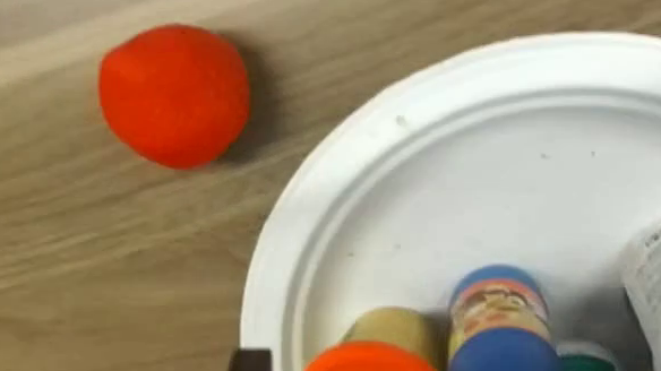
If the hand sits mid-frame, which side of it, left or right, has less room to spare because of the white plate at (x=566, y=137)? Right.
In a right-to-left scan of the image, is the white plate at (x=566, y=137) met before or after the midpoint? Before.
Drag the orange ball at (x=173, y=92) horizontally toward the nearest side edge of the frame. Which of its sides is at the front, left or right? Left.
